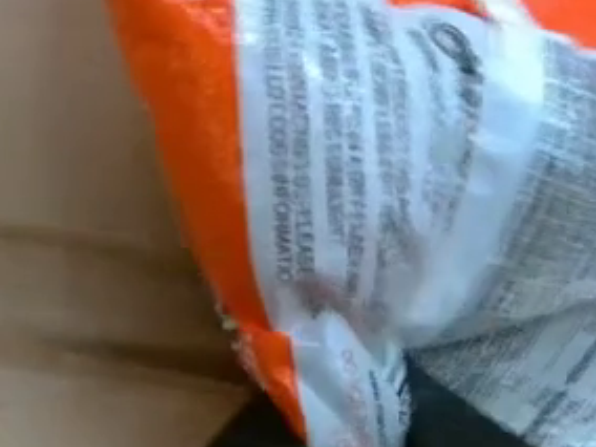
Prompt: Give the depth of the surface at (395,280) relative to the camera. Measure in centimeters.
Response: 8.8cm.

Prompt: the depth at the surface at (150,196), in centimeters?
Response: 11.3cm.

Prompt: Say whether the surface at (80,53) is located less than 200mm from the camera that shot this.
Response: Yes.

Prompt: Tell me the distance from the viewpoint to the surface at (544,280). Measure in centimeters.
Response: 9.7cm.

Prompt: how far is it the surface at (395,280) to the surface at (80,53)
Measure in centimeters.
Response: 5.7cm.

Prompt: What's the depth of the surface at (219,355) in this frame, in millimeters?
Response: 128mm.

